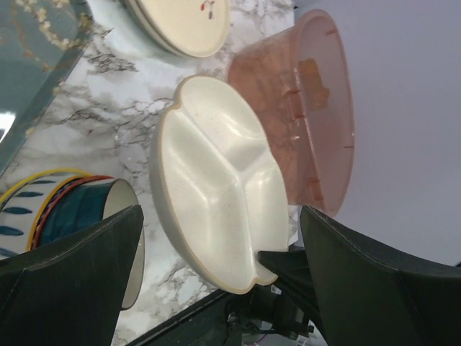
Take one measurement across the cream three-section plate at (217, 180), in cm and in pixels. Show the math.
Physical size ≈ 18.4 cm
Edges: (180, 84), (252, 286)
Size in the image = sqrt((252 - 180)^2 + (286 - 84)^2) = 214 px
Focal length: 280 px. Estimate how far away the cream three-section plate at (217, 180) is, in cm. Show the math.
Distance from the camera = focal length * physical size / size in the image = 280 * 18.4 / 214 = 24.1 cm
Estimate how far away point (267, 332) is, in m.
0.607
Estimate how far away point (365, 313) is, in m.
0.077
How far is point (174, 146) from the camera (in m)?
0.229
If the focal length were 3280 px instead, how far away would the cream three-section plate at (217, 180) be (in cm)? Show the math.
Distance from the camera = focal length * physical size / size in the image = 3280 * 18.4 / 214 = 282.0 cm
